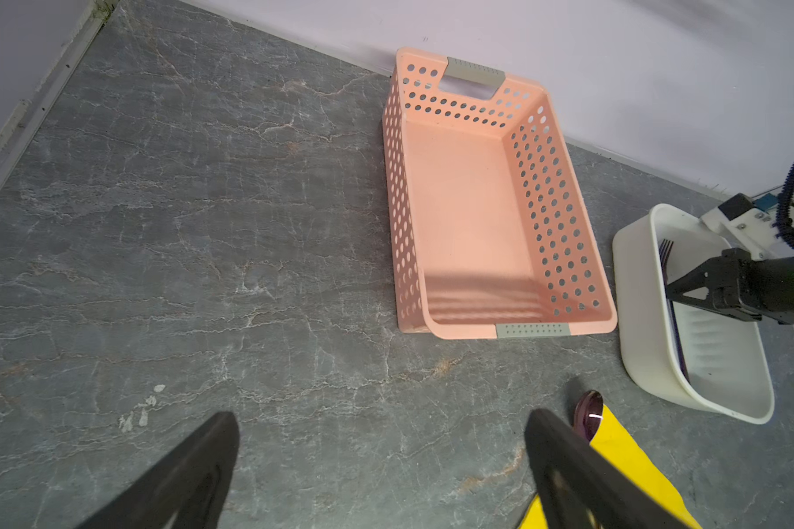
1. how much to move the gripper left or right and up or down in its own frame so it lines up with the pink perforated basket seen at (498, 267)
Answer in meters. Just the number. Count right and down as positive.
(0.157, 0.085)
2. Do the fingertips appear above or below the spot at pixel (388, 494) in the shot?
above
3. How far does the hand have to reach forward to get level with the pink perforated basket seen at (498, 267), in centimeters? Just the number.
26.3
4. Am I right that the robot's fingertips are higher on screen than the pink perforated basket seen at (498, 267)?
no
